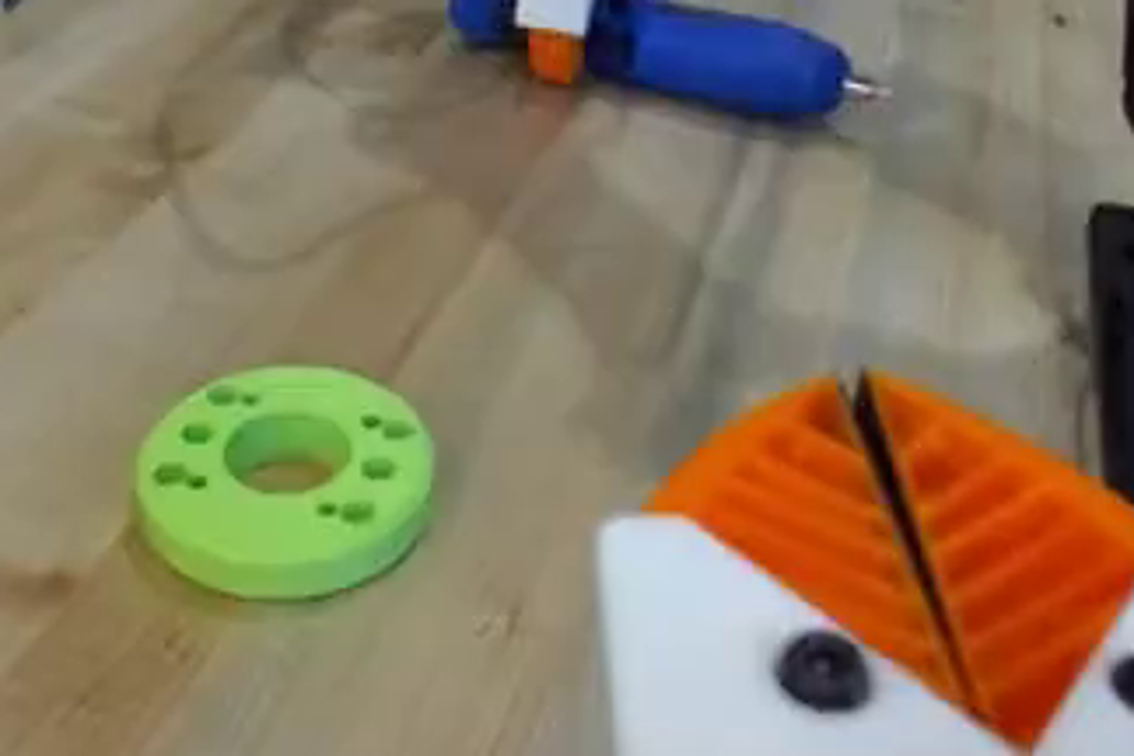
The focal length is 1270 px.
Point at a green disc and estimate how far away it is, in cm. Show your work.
Position in the image: (288, 456)
Endpoints: (134, 483), (432, 483)
Span in pixels = 432 - 134 = 298 px
Real span ~ 8.6 cm
Distance from the camera = focal length * real span / span in pixels = 1270 * 8.6 / 298 = 36.7 cm
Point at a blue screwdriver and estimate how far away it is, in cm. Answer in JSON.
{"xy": [740, 64], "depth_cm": 60.9}
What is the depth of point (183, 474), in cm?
37.7
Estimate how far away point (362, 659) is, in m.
0.349
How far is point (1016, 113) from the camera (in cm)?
65.6
